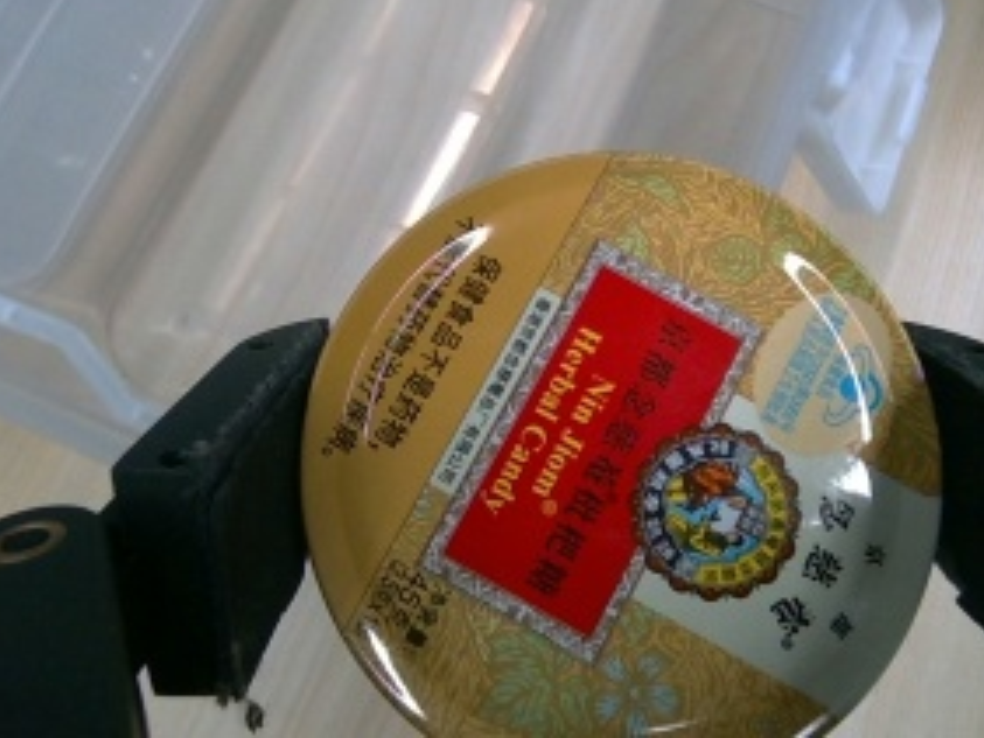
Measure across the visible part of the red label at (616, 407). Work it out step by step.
Actual size ~ 3.4 cm
Opposite edges: (516, 595), (672, 305)
Apparent size = sqrt((672 - 516)**2 + (595 - 305)**2) = 329 px
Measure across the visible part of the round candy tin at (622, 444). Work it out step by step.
Actual size ~ 6.6 cm
Opposite edges: (306, 444), (936, 444)
Apparent size = 936 - 306 = 630 px
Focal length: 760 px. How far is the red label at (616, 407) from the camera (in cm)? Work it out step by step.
Distance = focal length * actual size / apparent size = 760 * 3.4 / 329 = 7.9 cm
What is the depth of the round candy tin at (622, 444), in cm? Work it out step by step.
Distance = focal length * actual size / apparent size = 760 * 6.6 / 630 = 8.0 cm
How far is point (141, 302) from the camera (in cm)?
25.9
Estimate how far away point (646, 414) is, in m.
0.078
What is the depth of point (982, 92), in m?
0.273
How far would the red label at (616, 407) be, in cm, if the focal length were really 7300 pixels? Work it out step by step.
Distance = focal length * actual size / apparent size = 7300 * 3.4 / 329 = 75.4 cm
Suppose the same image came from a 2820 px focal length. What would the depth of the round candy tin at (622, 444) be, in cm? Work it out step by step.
Distance = focal length * actual size / apparent size = 2820 * 6.6 / 630 = 29.5 cm
